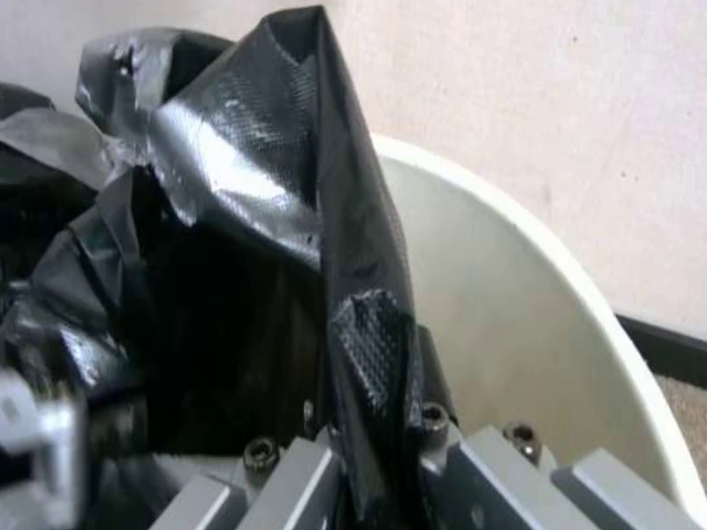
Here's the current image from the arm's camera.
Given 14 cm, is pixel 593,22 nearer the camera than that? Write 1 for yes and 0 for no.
0
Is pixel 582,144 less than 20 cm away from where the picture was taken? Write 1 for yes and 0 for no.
0
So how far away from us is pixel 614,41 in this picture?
approximately 35.2 cm
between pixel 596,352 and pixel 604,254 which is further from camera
pixel 604,254
